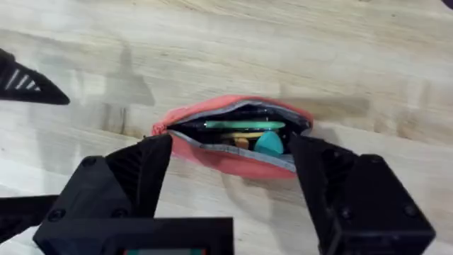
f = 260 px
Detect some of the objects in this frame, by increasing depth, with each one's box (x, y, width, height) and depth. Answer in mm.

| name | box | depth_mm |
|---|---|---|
| green pen | [180, 120, 105, 12] | 371 |
| teal plastic object | [254, 131, 30, 26] | 376 |

